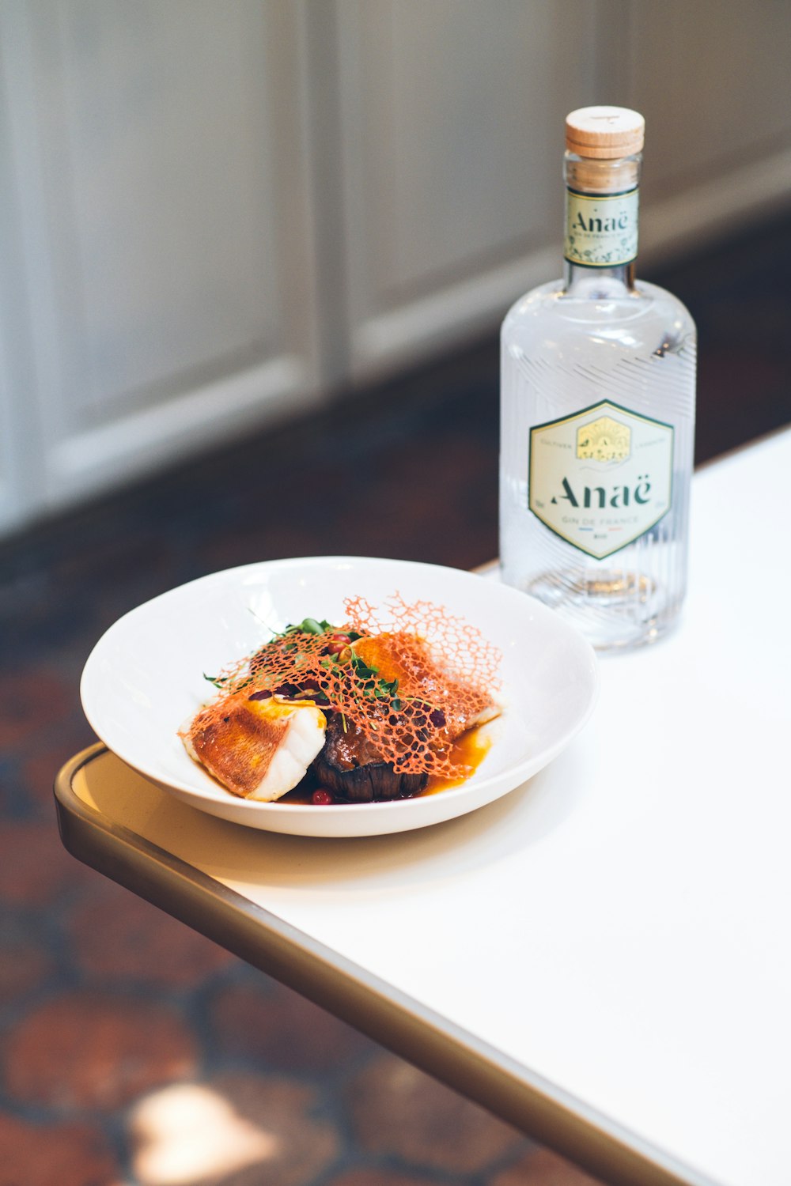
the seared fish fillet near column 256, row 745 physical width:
5.6 centimeters
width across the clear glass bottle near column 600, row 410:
8.6 centimeters
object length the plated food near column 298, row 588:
22.5 centimeters
